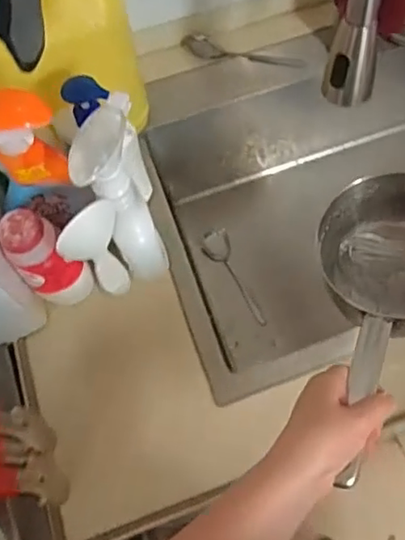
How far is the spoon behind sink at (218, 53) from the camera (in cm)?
87.4
